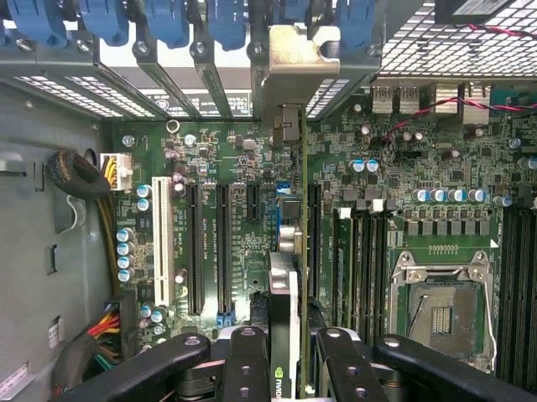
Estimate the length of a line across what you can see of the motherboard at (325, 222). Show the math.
Physical span ≈ 27.4 cm
Endpoints: (118, 208), (502, 235)
Span in pixels = √((502 - 118)² + (235 - 208)²) = 385 px
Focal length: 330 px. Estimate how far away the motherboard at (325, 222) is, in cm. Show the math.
Distance from the camera = focal length × physical span / span in pixels = 330 × 27.4 / 385 = 23.5 cm
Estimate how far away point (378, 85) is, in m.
0.209
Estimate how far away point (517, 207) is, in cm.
22.3
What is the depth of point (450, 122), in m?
0.216
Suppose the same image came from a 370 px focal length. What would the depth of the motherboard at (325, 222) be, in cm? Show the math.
Distance from the camera = focal length × physical span / span in pixels = 370 × 27.4 / 385 = 26.3 cm
